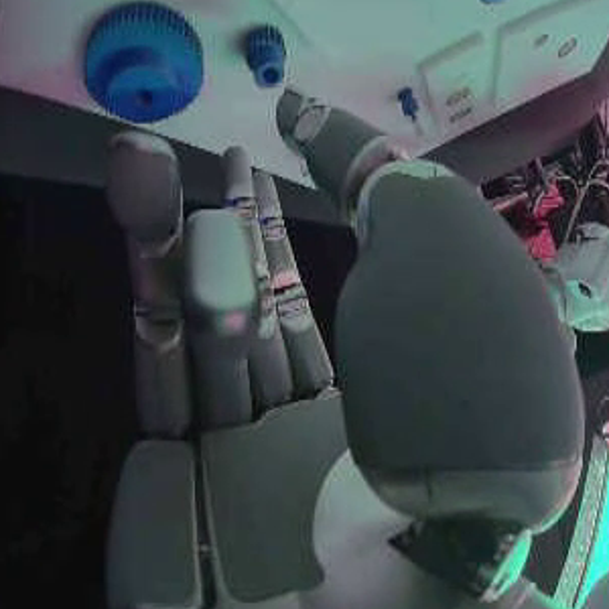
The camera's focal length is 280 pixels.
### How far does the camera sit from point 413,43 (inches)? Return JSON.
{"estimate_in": 5.1}

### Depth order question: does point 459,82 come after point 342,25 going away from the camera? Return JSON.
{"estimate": true}

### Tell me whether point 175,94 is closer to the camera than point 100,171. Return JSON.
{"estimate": true}

